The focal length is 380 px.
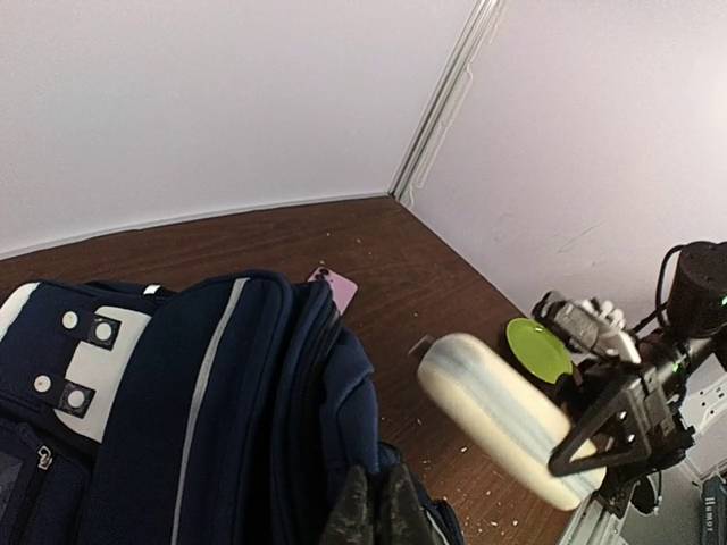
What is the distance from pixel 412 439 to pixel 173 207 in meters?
0.50

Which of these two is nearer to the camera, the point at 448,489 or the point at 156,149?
the point at 448,489

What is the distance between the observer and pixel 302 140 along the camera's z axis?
0.66 metres

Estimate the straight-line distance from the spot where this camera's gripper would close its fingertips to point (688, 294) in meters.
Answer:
0.28

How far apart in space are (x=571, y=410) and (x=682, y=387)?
0.11 metres

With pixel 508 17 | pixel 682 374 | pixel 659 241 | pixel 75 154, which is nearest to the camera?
pixel 682 374

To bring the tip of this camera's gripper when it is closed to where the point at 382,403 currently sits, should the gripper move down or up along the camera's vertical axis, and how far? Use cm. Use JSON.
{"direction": "down", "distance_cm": 9.4}

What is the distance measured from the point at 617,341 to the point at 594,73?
0.59 m

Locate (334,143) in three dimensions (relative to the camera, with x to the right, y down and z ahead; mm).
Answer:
(-75, -277, 715)

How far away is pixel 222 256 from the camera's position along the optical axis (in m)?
0.54

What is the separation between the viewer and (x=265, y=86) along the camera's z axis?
20.86 inches

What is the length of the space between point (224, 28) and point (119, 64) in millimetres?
151

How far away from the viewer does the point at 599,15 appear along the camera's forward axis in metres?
0.52

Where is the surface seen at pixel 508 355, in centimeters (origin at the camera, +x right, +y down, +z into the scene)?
(23.1, 12.2, 61.4)

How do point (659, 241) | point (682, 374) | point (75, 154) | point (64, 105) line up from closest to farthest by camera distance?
point (682, 374) < point (64, 105) < point (75, 154) < point (659, 241)

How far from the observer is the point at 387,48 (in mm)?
625

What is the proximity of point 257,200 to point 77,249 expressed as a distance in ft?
1.11

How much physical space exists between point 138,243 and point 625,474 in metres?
0.82

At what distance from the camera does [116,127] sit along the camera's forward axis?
408mm

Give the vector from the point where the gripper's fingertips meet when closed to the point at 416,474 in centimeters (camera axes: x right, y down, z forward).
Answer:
(4.8, 16.2, 30.2)

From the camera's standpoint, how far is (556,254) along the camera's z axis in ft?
2.38

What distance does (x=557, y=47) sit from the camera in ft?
1.97

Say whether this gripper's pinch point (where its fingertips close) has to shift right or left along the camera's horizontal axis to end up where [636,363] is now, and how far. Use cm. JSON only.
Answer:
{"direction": "right", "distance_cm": 20.4}

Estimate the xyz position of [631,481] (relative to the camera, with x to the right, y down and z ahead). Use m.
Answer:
(0.406, 0.310, 0.450)

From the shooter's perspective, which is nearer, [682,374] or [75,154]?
[682,374]

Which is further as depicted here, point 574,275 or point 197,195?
point 574,275

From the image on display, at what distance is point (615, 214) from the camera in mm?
617
